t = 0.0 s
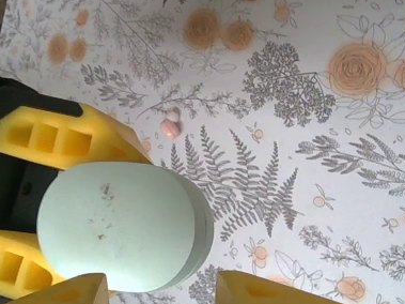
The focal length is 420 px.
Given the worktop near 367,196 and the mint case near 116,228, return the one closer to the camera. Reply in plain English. Going with the mint case.
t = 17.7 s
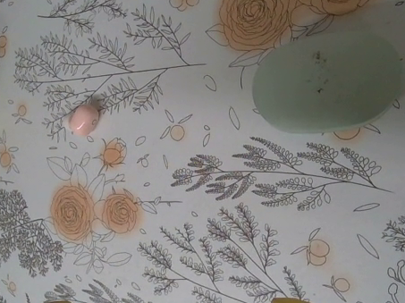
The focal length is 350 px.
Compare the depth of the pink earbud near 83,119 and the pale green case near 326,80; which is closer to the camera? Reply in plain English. The pale green case, by the look of it.
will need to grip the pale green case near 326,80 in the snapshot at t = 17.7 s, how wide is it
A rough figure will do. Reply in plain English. It's about 40 mm across.
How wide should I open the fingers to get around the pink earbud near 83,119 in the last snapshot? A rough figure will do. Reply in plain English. Maybe 16 mm.
